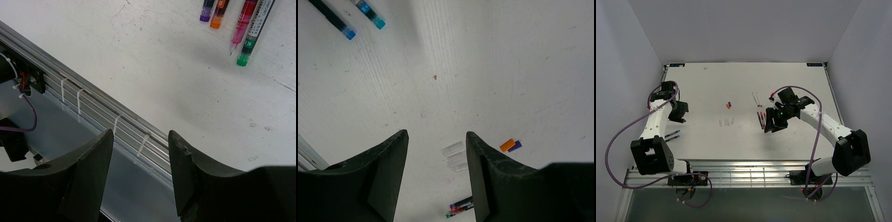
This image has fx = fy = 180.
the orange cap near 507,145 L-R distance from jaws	Right by 139mm
